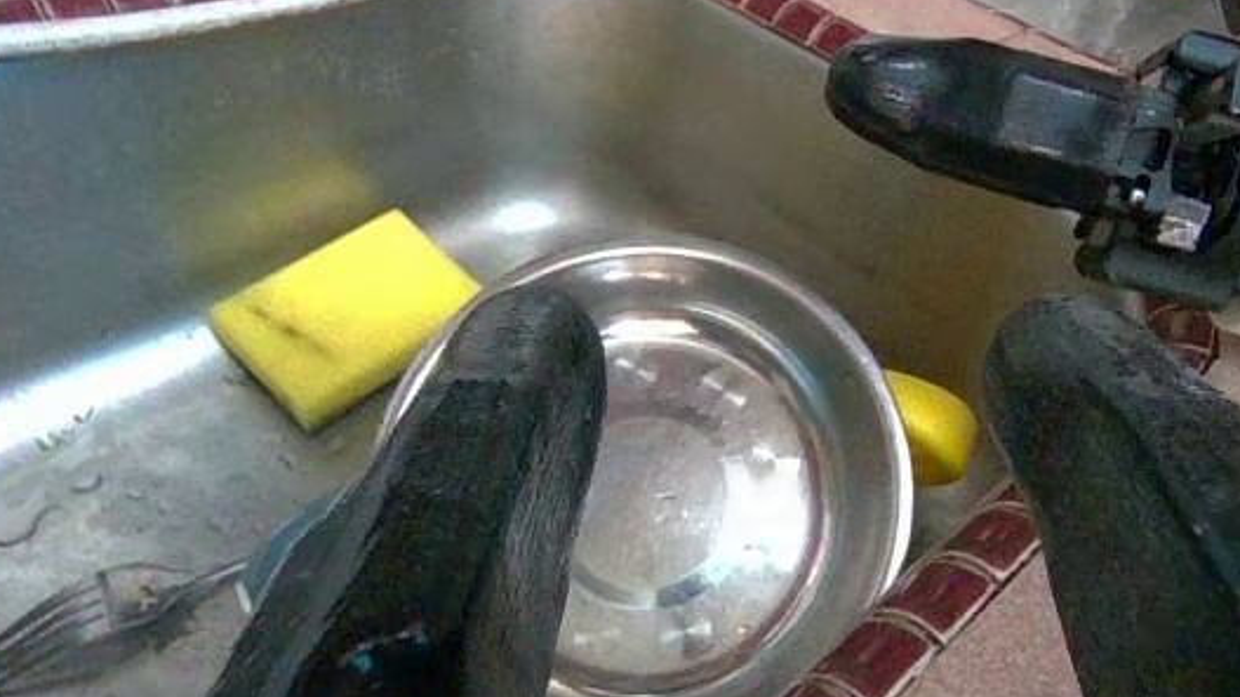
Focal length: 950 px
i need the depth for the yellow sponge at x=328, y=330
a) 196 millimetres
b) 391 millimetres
b)
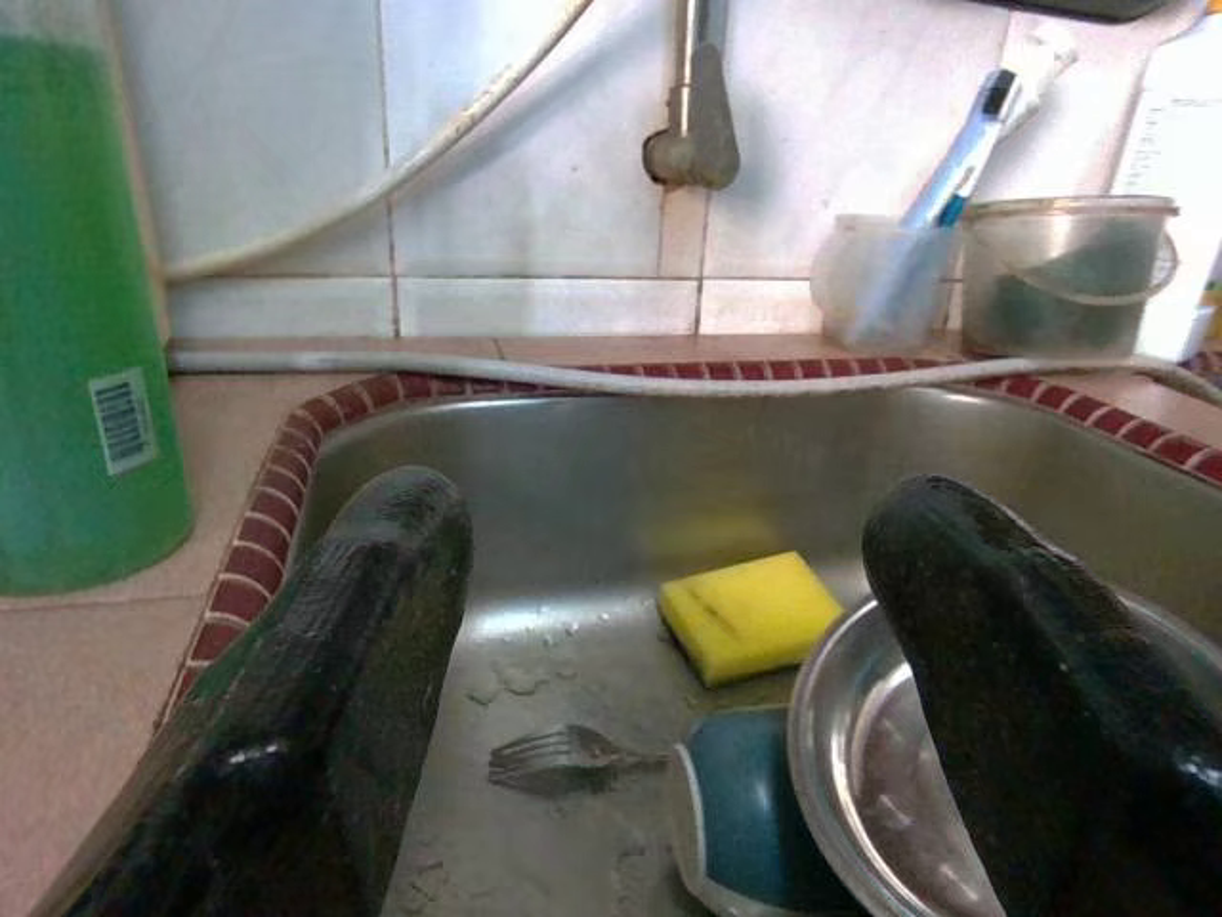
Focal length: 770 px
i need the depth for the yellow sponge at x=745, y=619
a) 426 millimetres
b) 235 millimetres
a)
